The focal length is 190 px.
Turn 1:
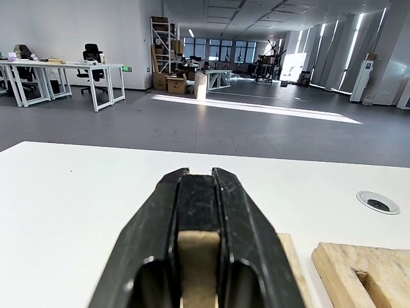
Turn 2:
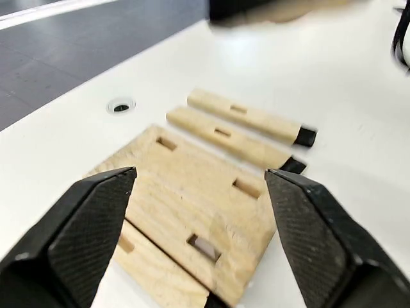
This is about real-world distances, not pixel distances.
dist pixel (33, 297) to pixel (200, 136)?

283 millimeters

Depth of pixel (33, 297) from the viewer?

53 millimeters

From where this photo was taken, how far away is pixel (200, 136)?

321 millimeters

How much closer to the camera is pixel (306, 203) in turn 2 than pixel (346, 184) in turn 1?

289 millimeters

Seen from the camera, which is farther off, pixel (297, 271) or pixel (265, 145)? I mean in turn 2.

pixel (265, 145)

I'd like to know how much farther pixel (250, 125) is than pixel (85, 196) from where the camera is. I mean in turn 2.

259 millimeters

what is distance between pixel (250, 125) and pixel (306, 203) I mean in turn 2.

273 millimeters

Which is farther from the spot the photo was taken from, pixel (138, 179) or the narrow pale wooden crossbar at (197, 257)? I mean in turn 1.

pixel (138, 179)

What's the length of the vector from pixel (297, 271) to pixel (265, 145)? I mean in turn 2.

225 millimeters

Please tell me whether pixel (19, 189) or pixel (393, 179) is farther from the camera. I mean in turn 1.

pixel (393, 179)

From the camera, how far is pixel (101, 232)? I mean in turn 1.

230 millimeters

